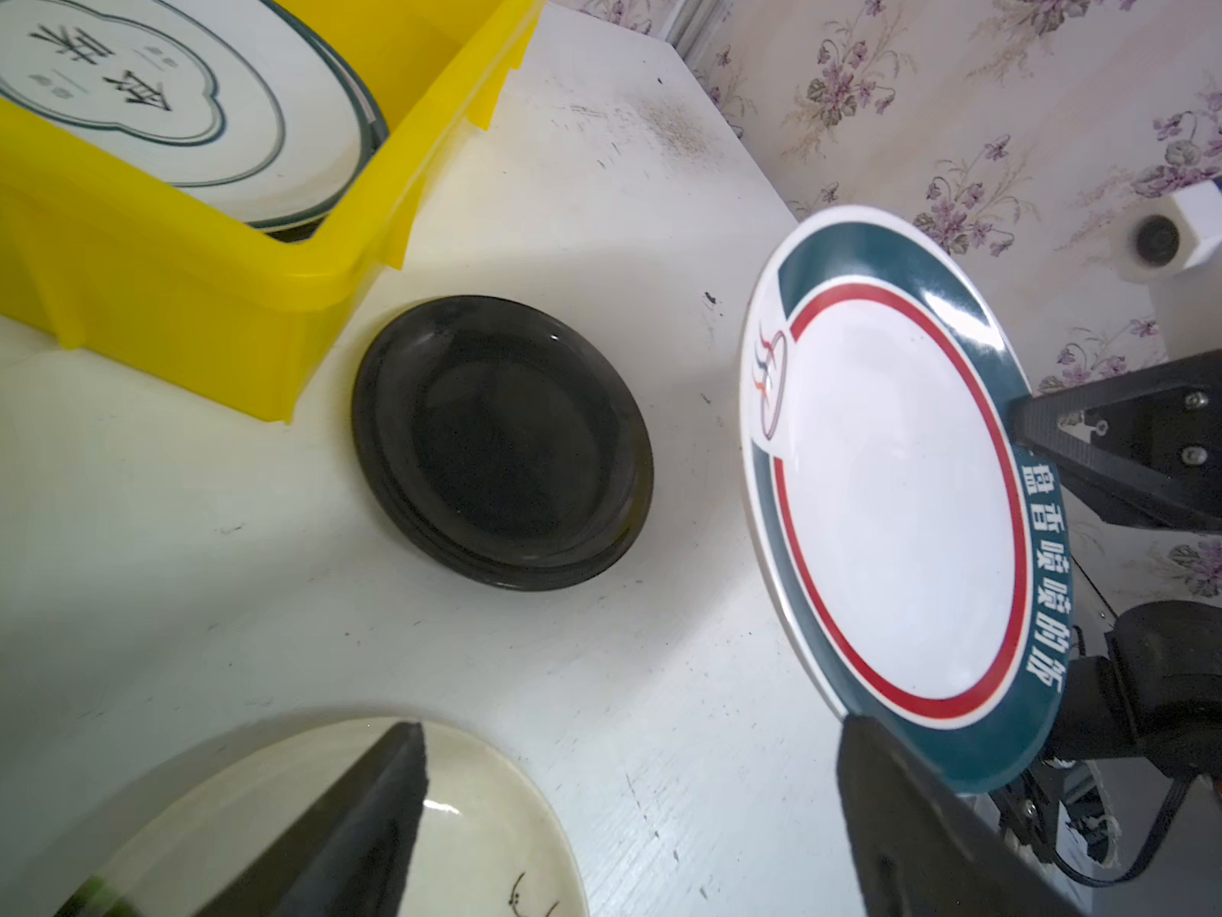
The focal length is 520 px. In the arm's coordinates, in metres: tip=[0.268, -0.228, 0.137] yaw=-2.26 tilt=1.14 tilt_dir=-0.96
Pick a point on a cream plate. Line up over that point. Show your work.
Cream plate: at (470, 826)
Going straight down, the gripper lands at: (457, 793)
Error right in the picture ≈ 0.008 m
Error up in the picture ≈ -0.009 m
Picture right, in the arm's axes = (cos(yaw), sin(yaw)) = (cos(-2.26), sin(-2.26)) = (-0.636, -0.772)
Picture up, in the arm's axes = (-sin(yaw), cos(yaw)) = (0.772, -0.636)
Move = error right × picture right + error up × picture up = 0.008 × (-0.636, -0.772) + (-0.009) × (0.772, -0.636) = (-0.012, 0.000) m
Target = tip + move = (0.268, -0.228) + (-0.012, 0.000) = (0.256, -0.228) m
Length of the move = √((-0.012)² + 0.000²) = 0.012 m
Lined up before the move (within 0.02 m)? 0.012 < 0.02, so yes
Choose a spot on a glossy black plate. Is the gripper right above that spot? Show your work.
Glossy black plate: at (501, 440)
Going straight down, the gripper lands at: (457, 793)
Error right in the picture ≈ -0.004 m
Error up in the picture ≈ 0.140 m
Picture right, in the arm's axes = (cos(yaw), sin(yaw)) = (cos(-2.26), sin(-2.26)) = (-0.636, -0.772)
Picture up, in the arm's axes = (-sin(yaw), cos(yaw)) = (0.772, -0.636)
Move = error right × picture right + error up × picture up = -0.004 × (-0.636, -0.772) + 0.140 × (0.772, -0.636) = (0.111, -0.086) m
Target = tip + move = (0.268, -0.228) + (0.111, -0.086) = (0.379, -0.314) m
Length of the move = √(0.111² + (-0.086)²) = 0.140 m
Lined up (within 0.02 m)? 0.140 ≥ 0.02, so no
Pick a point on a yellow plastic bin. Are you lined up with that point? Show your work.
Yellow plastic bin: at (152, 262)
Going straight down, the gripper lands at: (457, 793)
Error right in the picture ≈ -0.121 m
Error up in the picture ≈ 0.109 m
Picture right, in the arm's axes = (cos(yaw), sin(yaw)) = (cos(-2.26), sin(-2.26)) = (-0.636, -0.772)
Picture up, in the arm's axes = (-sin(yaw), cos(yaw)) = (0.772, -0.636)
Move = error right × picture right + error up × picture up = -0.121 × (-0.636, -0.772) + 0.109 × (0.772, -0.636) = (0.161, 0.024) m
Target = tip + move = (0.268, -0.228) + (0.161, 0.024) = (0.429, -0.204) m
Length of the move = √(0.161² + 0.024²) = 0.163 m
Lined up (within 0.02 m)? 0.163 ≥ 0.02, so no
